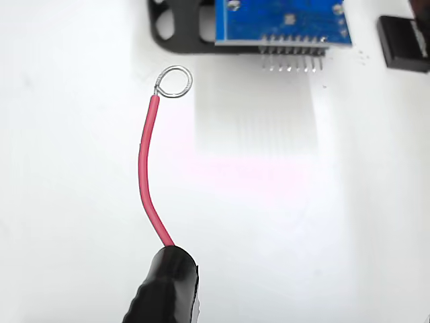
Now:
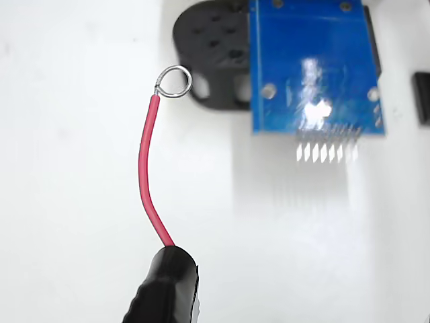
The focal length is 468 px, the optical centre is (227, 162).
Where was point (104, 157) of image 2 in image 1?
[67, 100]
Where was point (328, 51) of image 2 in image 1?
out of view
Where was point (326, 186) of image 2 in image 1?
[296, 117]
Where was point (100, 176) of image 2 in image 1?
[62, 118]
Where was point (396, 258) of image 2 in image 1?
[378, 188]
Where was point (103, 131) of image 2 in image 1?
[67, 77]
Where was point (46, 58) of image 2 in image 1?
[15, 19]
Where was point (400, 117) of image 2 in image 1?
[368, 57]
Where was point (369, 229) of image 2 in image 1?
[346, 159]
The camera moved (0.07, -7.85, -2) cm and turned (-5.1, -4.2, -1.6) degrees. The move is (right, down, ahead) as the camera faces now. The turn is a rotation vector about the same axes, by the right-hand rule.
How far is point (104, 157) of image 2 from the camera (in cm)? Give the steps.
In image 1: (67, 100)
Lens distortion: too large to triangulate
Depth by eye: about 36.4 cm
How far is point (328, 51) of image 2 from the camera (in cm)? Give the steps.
In image 1: out of view, so can't triangulate
Depth by eye: about 30.0 cm
